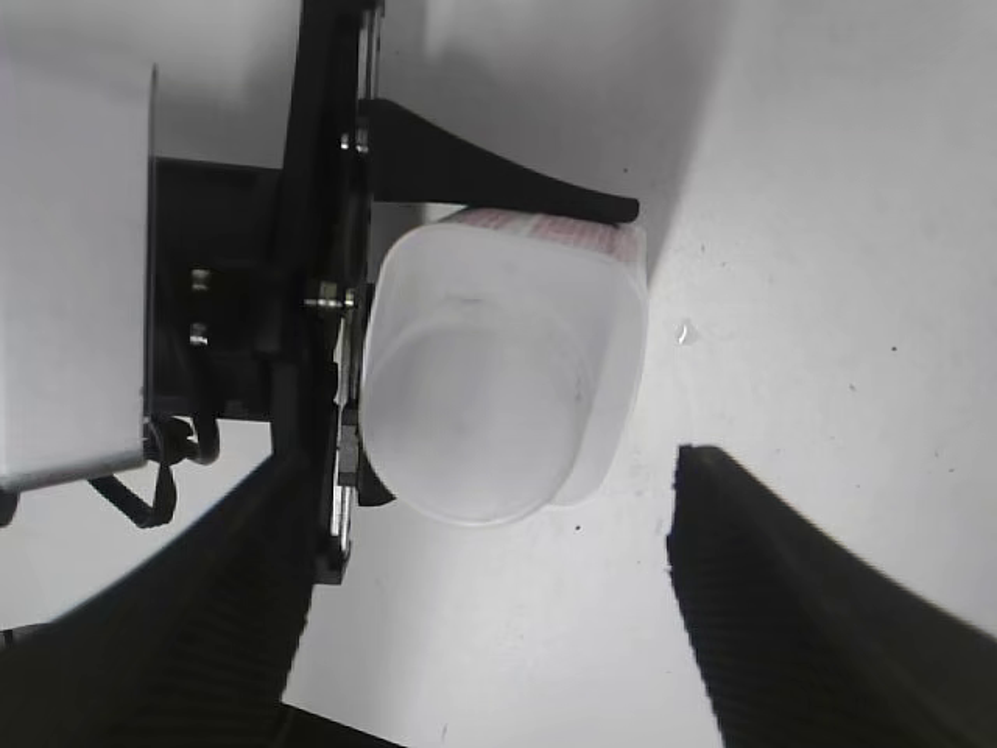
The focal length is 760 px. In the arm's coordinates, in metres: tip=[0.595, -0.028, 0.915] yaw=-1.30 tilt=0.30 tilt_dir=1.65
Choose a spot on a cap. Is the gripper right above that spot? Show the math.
Cap: at (475, 410)
Where the gripper would land: (511, 474)
Gap right in the picture ~ -0.007 m
Gap up in the picture ~ 0.010 m
Picture right, in the arm's axes = (cos(yaw), sin(yaw)) = (cos(-1.30), sin(-1.30)) = (0.267, -0.964)
Picture up, in the arm's axes = (-sin(yaw), cos(yaw)) = (0.964, 0.267)
Move = gap right * picture right + gap up * picture up = -0.007 * (0.267, -0.964) + 0.010 * (0.964, 0.267) = (0.008, 0.009) m
Target = tip + move = (0.595, -0.028) + (0.008, 0.009) = (0.603, -0.019) m
Length of the move = sqrt(0.008**2 + 0.009**2) = 0.012 m
Lined up (within 0.02 m)? 0.012 < 0.02, so yes
